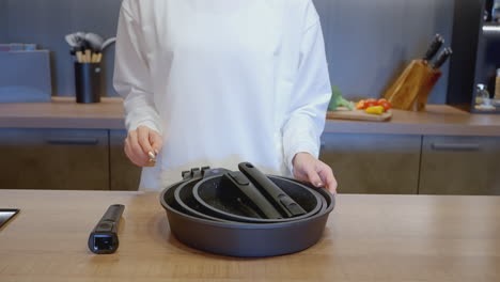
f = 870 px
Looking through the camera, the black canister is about 2.96 m away.
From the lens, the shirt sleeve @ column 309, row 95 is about 1.86 m away.
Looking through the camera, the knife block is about 2.99 m away.
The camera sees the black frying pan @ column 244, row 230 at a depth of 1.33 m.
